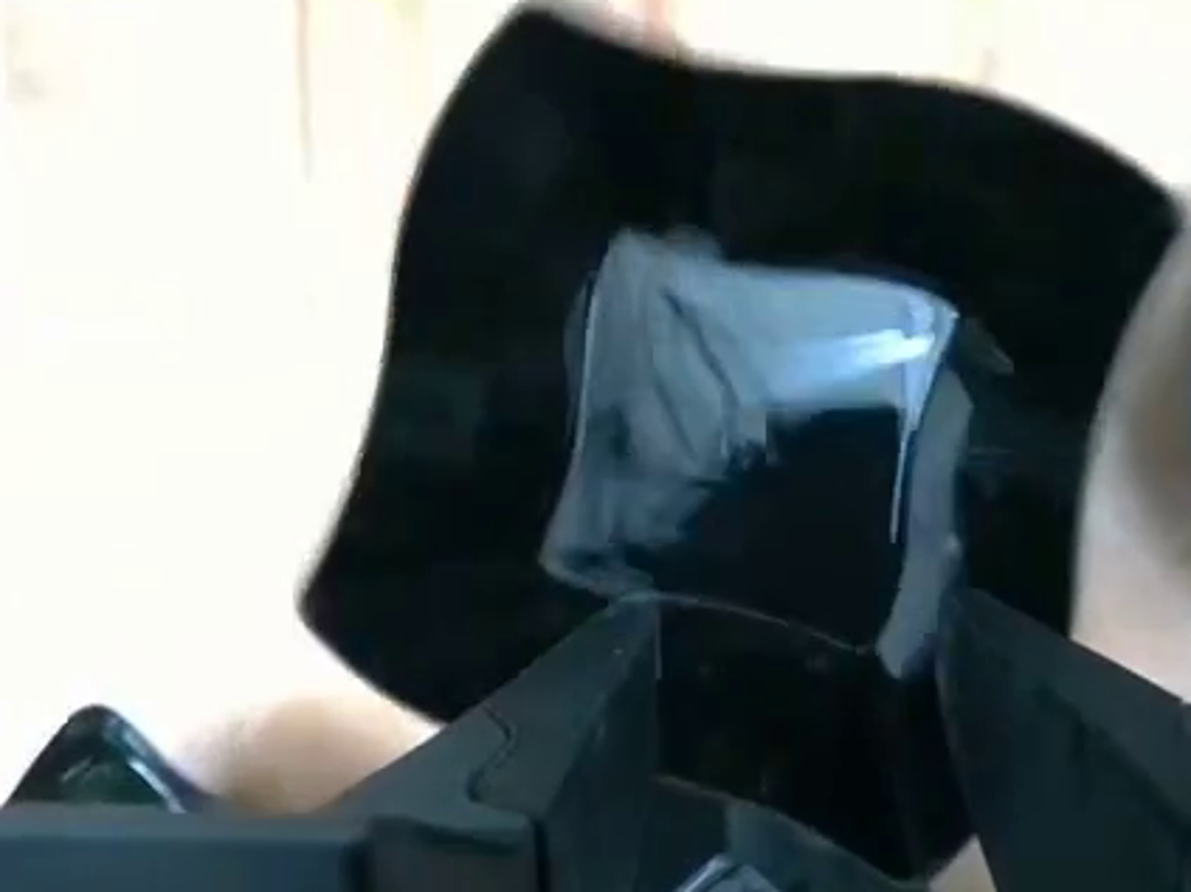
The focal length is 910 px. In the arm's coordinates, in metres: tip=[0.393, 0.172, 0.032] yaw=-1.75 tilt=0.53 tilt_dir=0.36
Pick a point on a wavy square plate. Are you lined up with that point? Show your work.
Wavy square plate: at (741, 440)
Where the gripper would land: (826, 609)
Error right in the picture ≈ -0.013 m
Error up in the picture ≈ 0.026 m
Picture right, in the arm's axes = (cos(yaw), sin(yaw)) = (cos(-1.75), sin(-1.75)) = (-0.178, -0.984)
Picture up, in the arm's axes = (-sin(yaw), cos(yaw)) = (0.984, -0.178)
Move = error right · picture right + error up · picture up = -0.013 · (-0.178, -0.984) + 0.026 · (0.984, -0.178) = (0.028, 0.008) m
New position = tip + move = (0.393, 0.172) + (0.028, 0.008) = (0.421, 0.180) m
Distance to move = √(0.028² + 0.008²) = 0.029 m
Lined up (within 0.02 m)? 0.029 ≥ 0.02, so no
